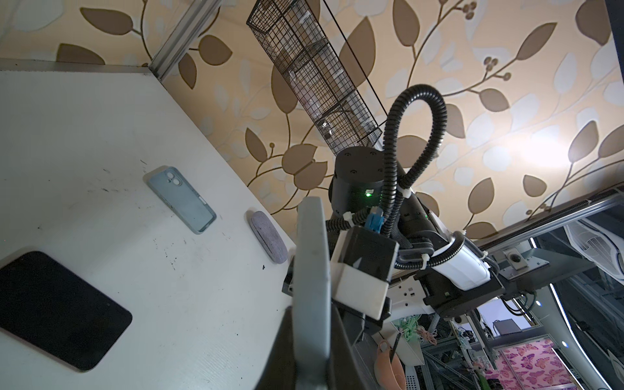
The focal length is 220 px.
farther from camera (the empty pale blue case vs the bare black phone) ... empty pale blue case
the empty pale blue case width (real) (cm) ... 7
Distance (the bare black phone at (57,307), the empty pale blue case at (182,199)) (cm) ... 25
